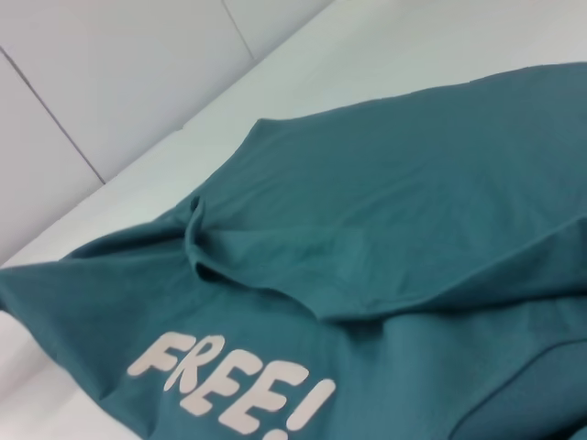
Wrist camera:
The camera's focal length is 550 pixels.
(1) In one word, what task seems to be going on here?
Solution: Folding
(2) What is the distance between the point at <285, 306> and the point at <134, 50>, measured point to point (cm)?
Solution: About 69.8 centimetres apart.
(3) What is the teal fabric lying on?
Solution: The teal fabric is lying on a plain white surface.
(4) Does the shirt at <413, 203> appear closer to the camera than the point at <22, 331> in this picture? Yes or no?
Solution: Yes.
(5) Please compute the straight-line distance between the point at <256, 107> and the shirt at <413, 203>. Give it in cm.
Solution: My estimate is 47.0 centimetres.
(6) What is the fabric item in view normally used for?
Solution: It looks like a piece of clothing, which is normally worn on the body.
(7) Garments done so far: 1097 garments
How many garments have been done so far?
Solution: So far, 1097 garments have been done.
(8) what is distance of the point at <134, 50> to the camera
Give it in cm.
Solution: Estimated at 93.9 centimetres.
